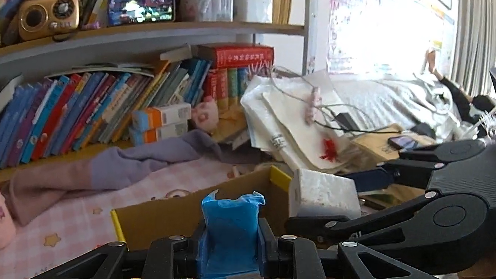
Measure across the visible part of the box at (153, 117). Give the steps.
True size ~ 15.1 cm
Opposite edges: (132, 122), (191, 110)
Apparent size = sqrt((191 - 132)**2 + (122 - 110)**2) = 60 px
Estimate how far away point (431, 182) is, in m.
0.142
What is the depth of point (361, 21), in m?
1.299
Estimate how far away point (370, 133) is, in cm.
56.3
